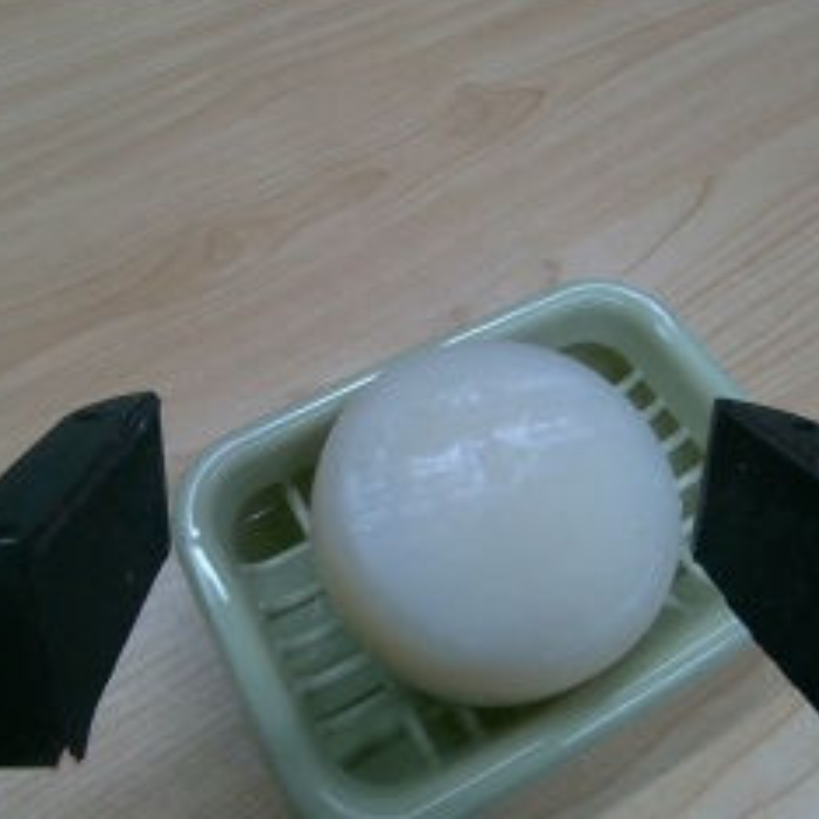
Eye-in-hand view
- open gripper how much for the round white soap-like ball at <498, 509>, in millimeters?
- Looks like 64 mm.
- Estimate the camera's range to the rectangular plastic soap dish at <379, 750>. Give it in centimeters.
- That's 14.0 cm.
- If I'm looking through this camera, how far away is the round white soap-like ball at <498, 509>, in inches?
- 5.1 in or so.
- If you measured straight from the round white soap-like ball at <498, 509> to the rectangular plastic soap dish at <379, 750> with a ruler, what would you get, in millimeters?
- Somewhere around 51 mm.
